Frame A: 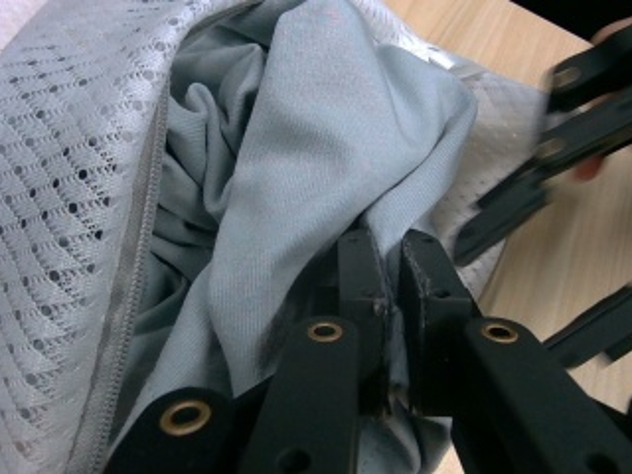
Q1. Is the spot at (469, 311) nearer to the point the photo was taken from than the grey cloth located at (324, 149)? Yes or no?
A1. Yes.

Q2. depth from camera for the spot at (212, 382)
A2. Around 9.9 cm.

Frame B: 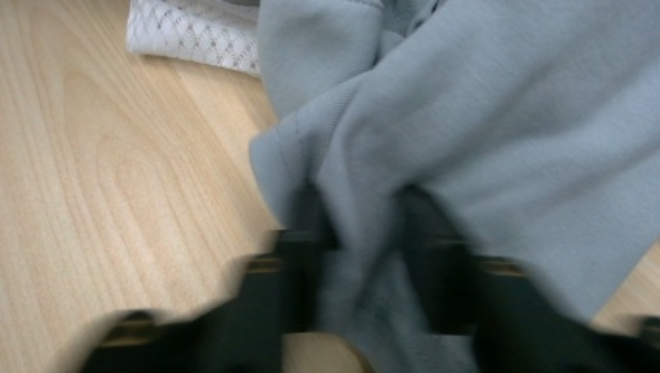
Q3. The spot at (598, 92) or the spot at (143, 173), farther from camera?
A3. The spot at (143, 173).

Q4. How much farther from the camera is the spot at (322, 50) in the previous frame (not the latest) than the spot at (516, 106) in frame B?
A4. 2.0 cm.

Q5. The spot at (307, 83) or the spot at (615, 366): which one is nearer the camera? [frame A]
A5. The spot at (307, 83).

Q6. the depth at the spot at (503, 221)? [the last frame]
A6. Around 9.3 cm.

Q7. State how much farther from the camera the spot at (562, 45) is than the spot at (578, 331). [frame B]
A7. Around 4.0 cm.

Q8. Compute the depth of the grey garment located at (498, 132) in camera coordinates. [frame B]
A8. Around 9.5 cm.

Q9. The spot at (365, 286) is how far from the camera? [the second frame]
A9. Around 8.9 cm.

